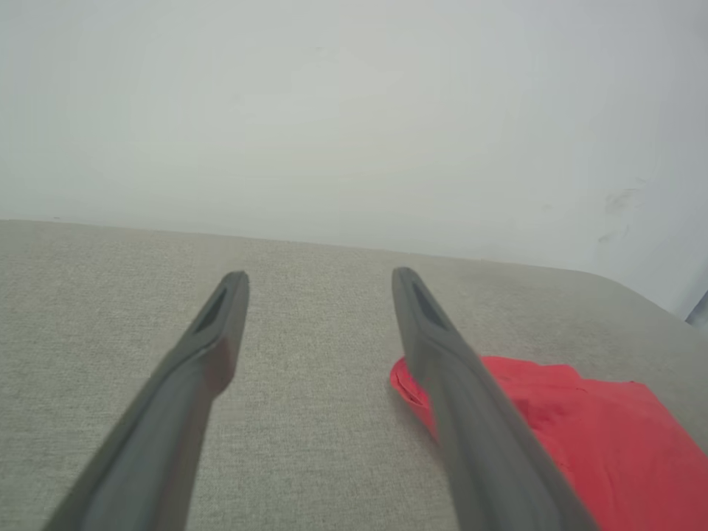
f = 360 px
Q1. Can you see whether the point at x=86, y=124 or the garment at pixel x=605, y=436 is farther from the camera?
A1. The point at x=86, y=124.

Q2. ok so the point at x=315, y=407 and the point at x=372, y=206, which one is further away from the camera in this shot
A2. The point at x=372, y=206.

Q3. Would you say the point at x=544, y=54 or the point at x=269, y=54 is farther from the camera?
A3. The point at x=544, y=54.

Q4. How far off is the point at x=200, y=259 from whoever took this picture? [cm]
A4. 39.7 cm.

